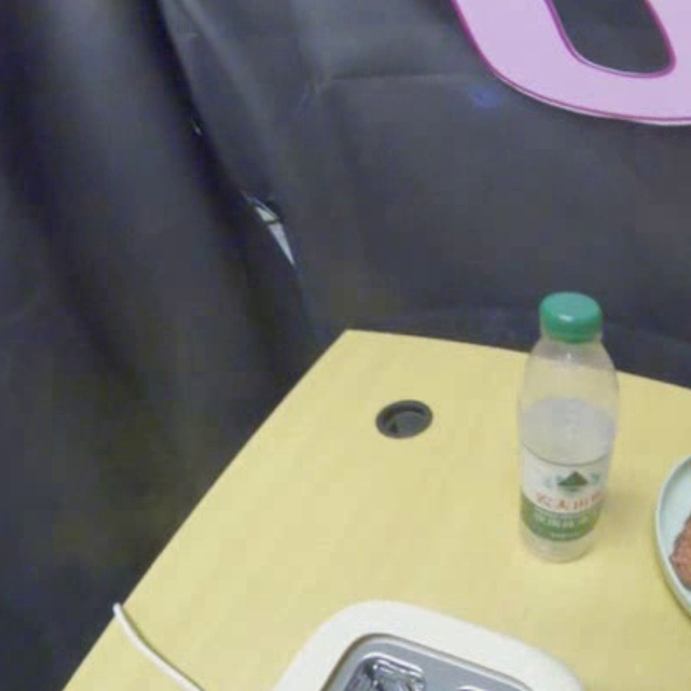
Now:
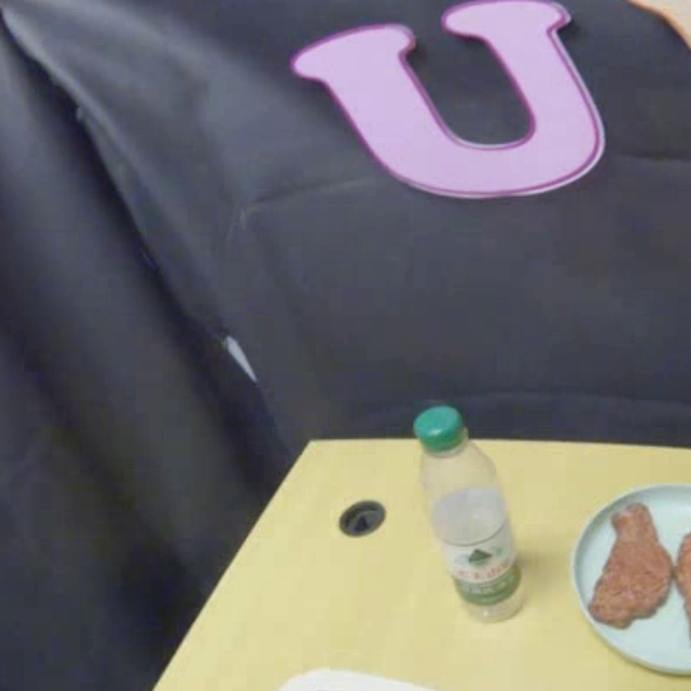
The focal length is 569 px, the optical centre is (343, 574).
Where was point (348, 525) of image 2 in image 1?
[384, 425]
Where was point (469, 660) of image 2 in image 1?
[523, 603]
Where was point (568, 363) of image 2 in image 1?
[662, 294]
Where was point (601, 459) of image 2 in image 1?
[684, 404]
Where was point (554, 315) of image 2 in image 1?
[660, 239]
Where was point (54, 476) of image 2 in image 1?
[48, 339]
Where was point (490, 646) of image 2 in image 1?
[549, 590]
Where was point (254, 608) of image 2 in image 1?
[262, 510]
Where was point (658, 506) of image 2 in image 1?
out of view
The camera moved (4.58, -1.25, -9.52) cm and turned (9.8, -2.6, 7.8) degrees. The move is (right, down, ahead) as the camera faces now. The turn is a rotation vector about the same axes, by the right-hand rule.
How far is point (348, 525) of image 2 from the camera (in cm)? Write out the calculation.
Same point in image 1: (384, 425)
Lens distortion: too large to triangulate
Estimated depth ≈ 67.1 cm
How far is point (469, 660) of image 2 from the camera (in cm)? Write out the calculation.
Same point in image 1: (523, 603)
Lens distortion: too large to triangulate
Estimated depth ≈ 48.8 cm
